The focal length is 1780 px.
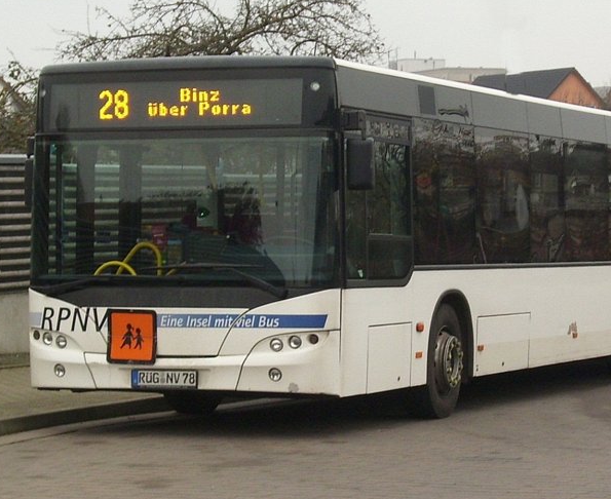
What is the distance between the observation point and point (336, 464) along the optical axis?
40.4 feet

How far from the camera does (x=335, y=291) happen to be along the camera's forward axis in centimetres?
1347

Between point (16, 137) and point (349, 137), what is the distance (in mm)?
13117

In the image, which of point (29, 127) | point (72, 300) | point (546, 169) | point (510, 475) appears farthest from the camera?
point (29, 127)

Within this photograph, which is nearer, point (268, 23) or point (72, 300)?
point (72, 300)

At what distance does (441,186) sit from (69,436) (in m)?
3.88

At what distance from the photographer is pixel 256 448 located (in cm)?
1329

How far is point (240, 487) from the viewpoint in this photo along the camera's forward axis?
1113cm

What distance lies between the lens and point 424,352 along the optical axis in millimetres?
14784

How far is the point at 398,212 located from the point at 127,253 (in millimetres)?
2274

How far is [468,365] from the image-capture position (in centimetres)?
1578

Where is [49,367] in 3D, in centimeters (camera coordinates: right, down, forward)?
(-202, 93, 1402)

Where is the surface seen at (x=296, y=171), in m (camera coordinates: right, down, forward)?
(-0.07, -0.59, 13.53)

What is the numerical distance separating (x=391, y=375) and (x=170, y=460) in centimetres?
252

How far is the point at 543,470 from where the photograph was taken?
11893mm

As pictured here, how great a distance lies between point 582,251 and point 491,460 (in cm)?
621

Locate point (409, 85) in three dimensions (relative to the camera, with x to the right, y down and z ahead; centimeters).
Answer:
(87, -137, 1493)

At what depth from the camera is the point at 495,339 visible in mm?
16212

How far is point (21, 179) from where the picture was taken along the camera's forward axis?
67.4ft

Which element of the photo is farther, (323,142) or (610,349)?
(610,349)

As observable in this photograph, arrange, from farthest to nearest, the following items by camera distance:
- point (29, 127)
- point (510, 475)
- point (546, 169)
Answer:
point (29, 127)
point (546, 169)
point (510, 475)

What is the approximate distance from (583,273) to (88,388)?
6.39 meters

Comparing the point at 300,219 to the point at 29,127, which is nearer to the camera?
the point at 300,219
